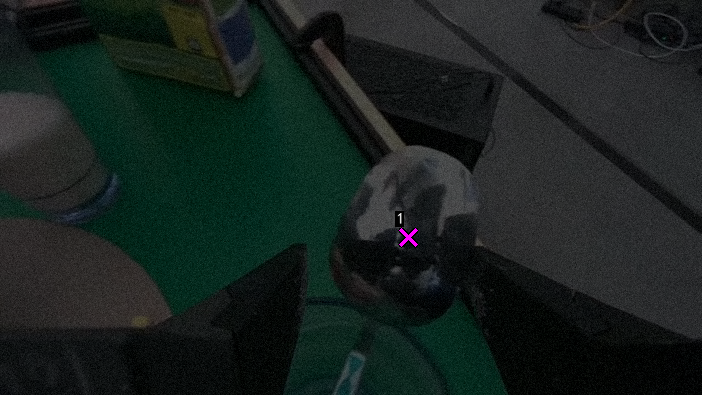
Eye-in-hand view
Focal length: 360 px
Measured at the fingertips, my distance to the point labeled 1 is 14 millimetres.
